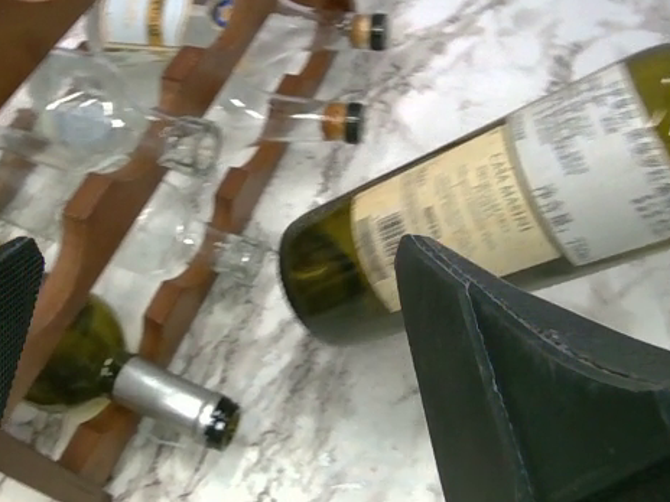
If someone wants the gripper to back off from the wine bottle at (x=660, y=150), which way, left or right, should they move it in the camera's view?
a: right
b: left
b

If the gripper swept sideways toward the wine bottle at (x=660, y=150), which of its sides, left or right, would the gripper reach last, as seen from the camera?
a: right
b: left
a

